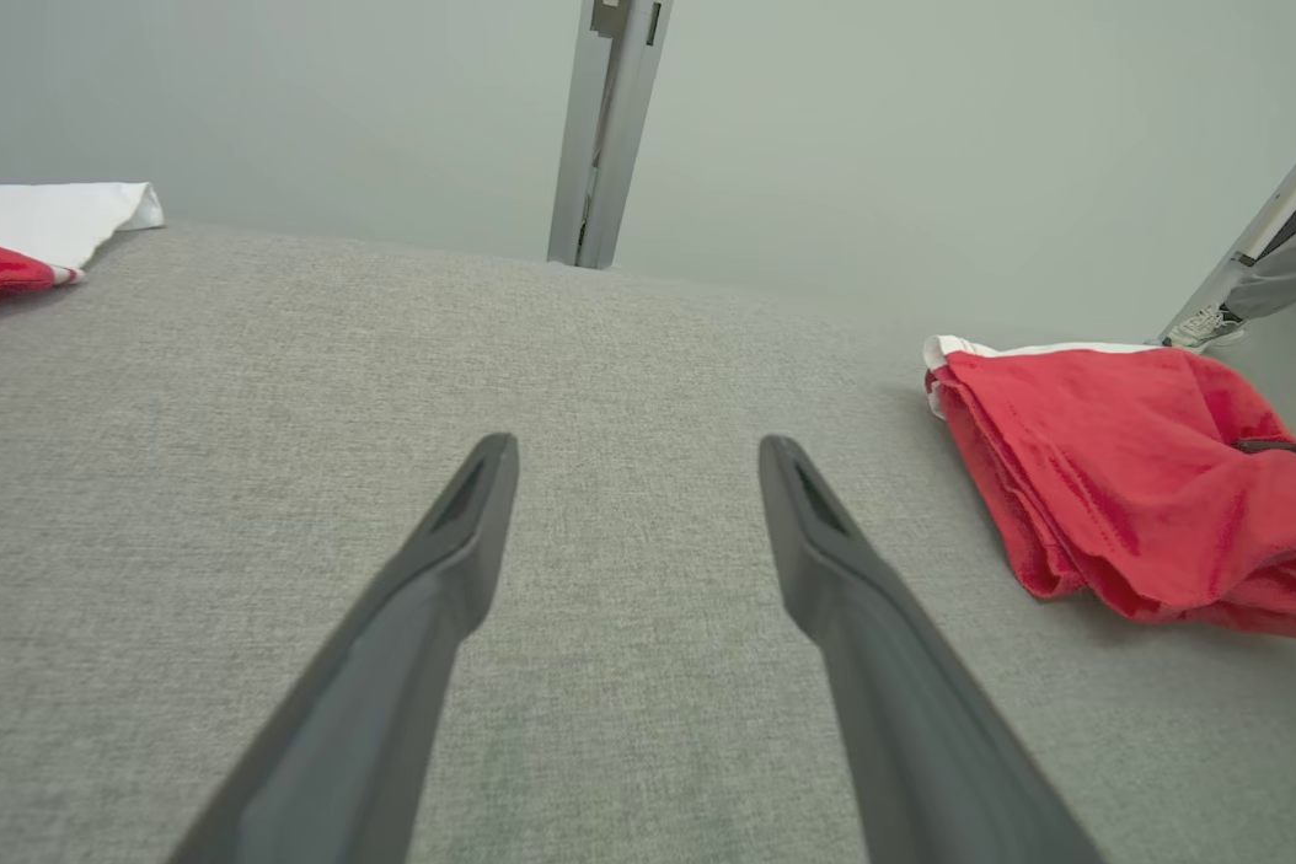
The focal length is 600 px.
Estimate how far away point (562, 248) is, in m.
0.67
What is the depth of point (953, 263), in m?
0.79
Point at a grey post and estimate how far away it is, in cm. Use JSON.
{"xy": [609, 124], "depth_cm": 59.8}
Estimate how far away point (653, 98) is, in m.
0.59
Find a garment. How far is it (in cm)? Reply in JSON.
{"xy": [1126, 467], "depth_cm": 23.1}
